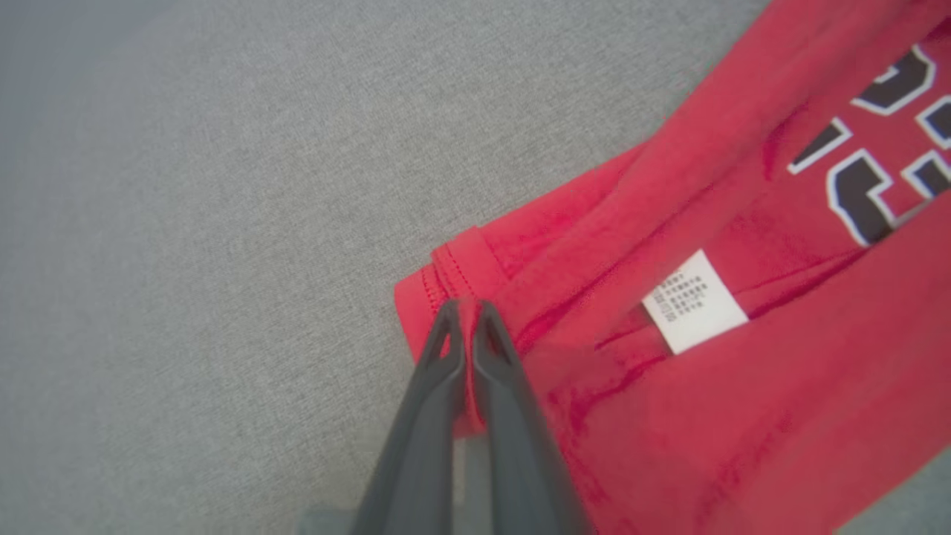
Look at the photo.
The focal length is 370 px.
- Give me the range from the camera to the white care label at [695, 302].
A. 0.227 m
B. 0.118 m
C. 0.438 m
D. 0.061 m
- B
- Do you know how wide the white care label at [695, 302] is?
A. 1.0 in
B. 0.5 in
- A
